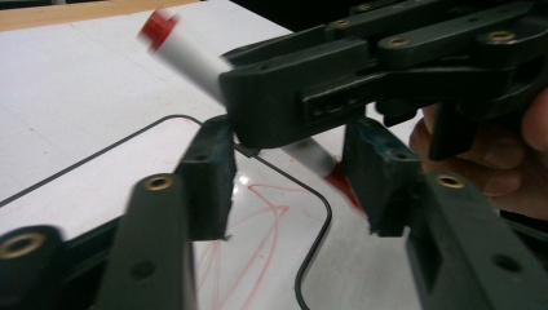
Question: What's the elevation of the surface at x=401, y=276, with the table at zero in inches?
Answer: 0.0

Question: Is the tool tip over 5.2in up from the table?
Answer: No.

